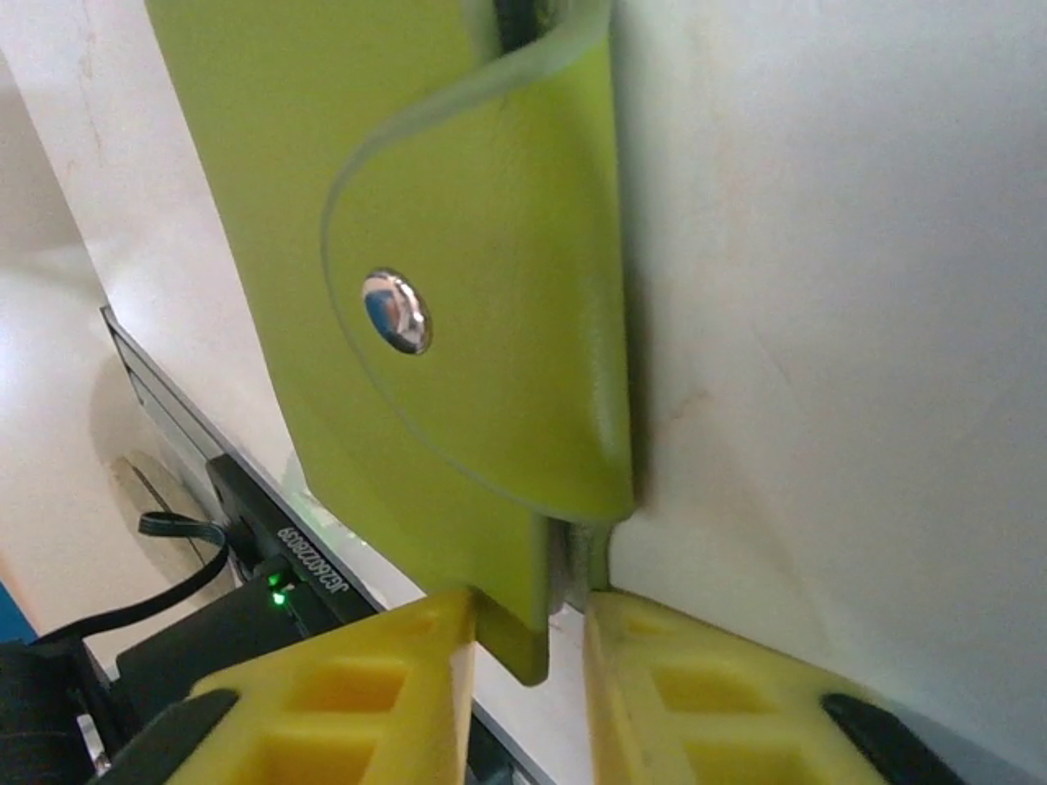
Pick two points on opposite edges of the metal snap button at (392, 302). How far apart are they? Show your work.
Real size ≈ 1.0 cm
Edge pixels: (375, 272), (420, 351)
Apparent size = sqrt((420 - 375)^2 + (351 - 272)^2) = 91 px
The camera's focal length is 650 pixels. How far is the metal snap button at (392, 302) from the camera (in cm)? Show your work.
Depth = focal length * real size / apparent size = 650 * 1.0 / 91 = 7.1 cm
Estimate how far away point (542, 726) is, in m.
0.13
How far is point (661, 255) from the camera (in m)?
0.06
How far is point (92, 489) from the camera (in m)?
0.46
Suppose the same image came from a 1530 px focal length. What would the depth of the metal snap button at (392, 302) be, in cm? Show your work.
Depth = focal length * real size / apparent size = 1530 * 1.0 / 91 = 16.8 cm
